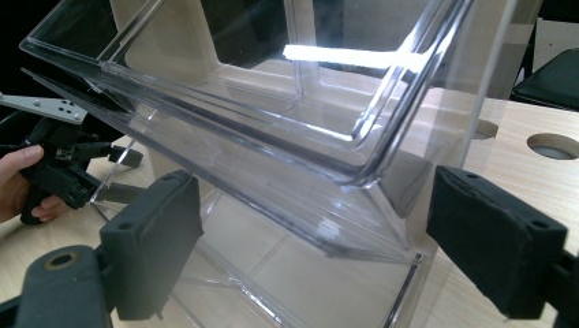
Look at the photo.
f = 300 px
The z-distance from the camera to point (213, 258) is 29.4 centimetres.
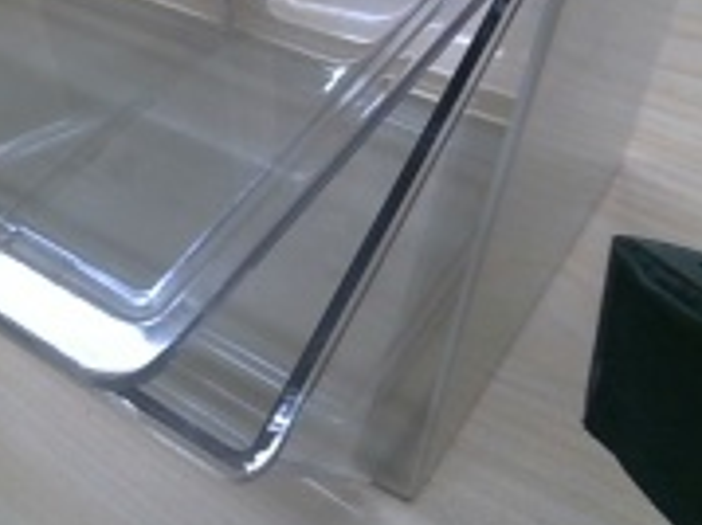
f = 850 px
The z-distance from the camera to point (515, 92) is 13.9 centimetres.
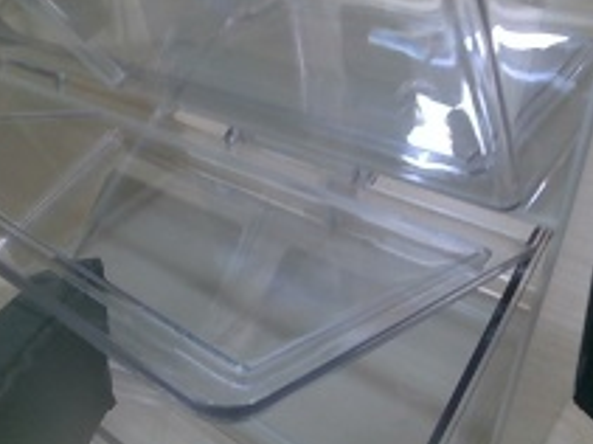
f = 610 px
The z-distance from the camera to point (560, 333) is 16.7 centimetres.
